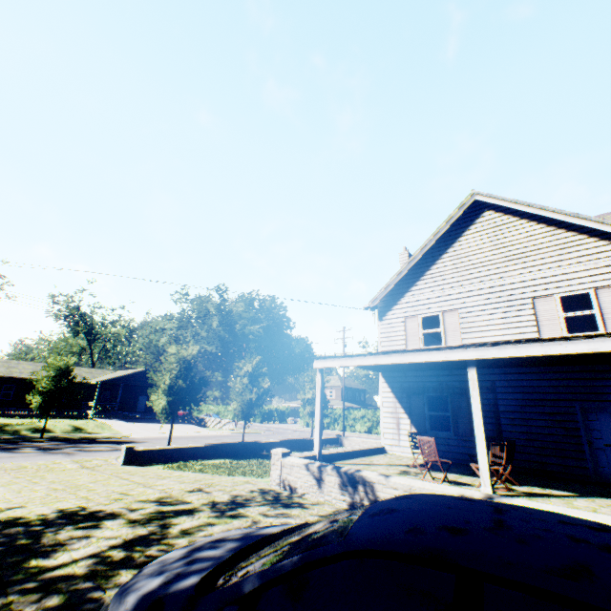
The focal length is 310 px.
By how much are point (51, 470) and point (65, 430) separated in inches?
731

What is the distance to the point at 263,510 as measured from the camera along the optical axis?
686 centimetres

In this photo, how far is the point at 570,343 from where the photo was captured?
6.65m

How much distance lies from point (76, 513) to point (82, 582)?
2.98 metres

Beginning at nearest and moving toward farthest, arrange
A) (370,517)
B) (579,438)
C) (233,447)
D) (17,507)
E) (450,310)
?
(370,517)
(17,507)
(579,438)
(450,310)
(233,447)

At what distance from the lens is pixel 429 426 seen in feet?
41.8

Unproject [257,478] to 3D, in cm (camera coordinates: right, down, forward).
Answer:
(-166, 596, 1052)

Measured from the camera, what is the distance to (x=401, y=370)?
13.8 meters

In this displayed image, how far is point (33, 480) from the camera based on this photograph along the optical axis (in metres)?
10.8

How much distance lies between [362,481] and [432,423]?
6.94 m

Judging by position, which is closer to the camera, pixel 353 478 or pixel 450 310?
pixel 353 478

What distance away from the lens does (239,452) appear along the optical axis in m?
20.4

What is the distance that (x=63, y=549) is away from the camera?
4.67 metres

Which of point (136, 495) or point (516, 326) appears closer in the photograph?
point (136, 495)

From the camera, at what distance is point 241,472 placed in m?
12.2

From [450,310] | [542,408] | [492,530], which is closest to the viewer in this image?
[492,530]

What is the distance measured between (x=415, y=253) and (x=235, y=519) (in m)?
12.8

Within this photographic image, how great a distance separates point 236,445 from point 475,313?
16.6 metres

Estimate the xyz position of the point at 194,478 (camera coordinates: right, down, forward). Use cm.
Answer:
(-365, 569, 1002)

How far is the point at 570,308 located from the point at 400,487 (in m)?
11.5

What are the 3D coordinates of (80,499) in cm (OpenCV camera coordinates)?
(-532, 460, 723)

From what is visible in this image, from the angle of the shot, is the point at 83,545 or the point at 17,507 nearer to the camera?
the point at 83,545

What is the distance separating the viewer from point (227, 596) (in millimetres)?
1753
